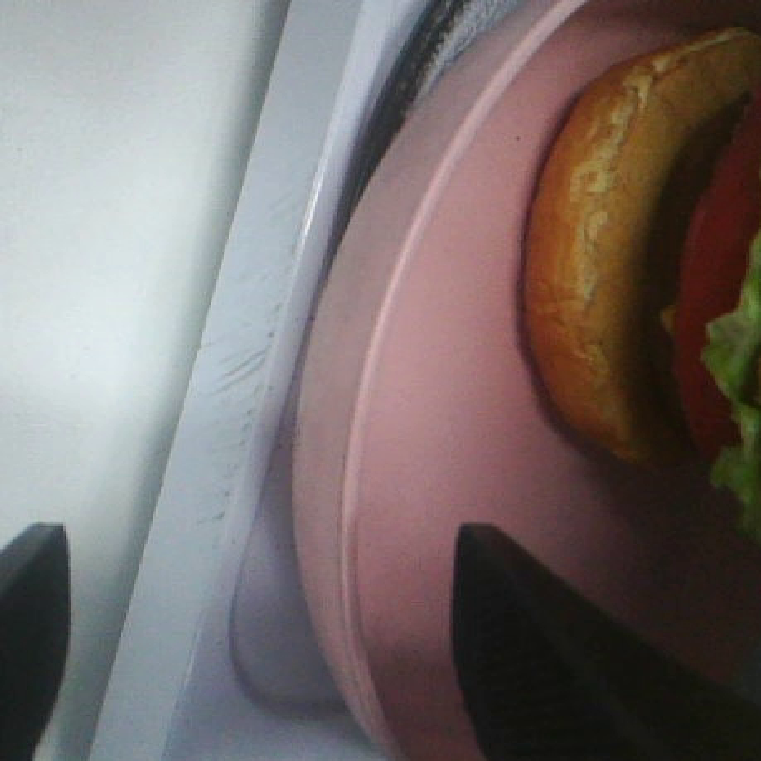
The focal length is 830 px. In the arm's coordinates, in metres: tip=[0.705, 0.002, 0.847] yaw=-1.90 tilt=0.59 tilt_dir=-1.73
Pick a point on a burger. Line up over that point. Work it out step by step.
Burger: at (660, 252)
Going straight down, the gripper lands at: (38, 406)
Gap right in the picture: about 0.128 m
Gap up in the picture: about 0.036 m
Picture right, in the arm's axes = (cos(yaw), sin(yaw)) = (cos(-1.90), sin(-1.90)) = (-0.323, -0.946)
Picture up, in the arm's axes = (-sin(yaw), cos(yaw)) = (0.946, -0.323)
Move = gap right * picture right + gap up * picture up = 0.128 * (-0.323, -0.946) + 0.036 * (0.946, -0.323) = (-0.007, -0.133) m
Target = tip + move = (0.705, 0.002) + (-0.007, -0.133) = (0.698, -0.131) m
Distance to move = sqrt((-0.007)^2 + (-0.133)^2) = 0.133 m
Lined up to begin with (within 0.02 m)? 0.133 >= 0.02, so no
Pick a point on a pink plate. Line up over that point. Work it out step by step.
Pink plate: at (428, 431)
Going straight down, the gripper lands at: (38, 406)
Gap right in the picture: about 0.078 m
Gap up in the picture: about -0.006 m
Picture right, in the arm's axes = (cos(yaw), sin(yaw)) = (cos(-1.90), sin(-1.90)) = (-0.323, -0.946)
Picture up, in the arm's axes = (-sin(yaw), cos(yaw)) = (0.946, -0.323)
Move = gap right * picture right + gap up * picture up = 0.078 * (-0.323, -0.946) + (-0.006) * (0.946, -0.323) = (-0.031, -0.072) m
Target = tip + move = (0.705, 0.002) + (-0.031, -0.072) = (0.674, -0.070) m
Distance to move = sqrt((-0.031)^2 + (-0.072)^2) = 0.078 m
Lined up to begin with (within 0.02 m)? 0.078 >= 0.02, so no
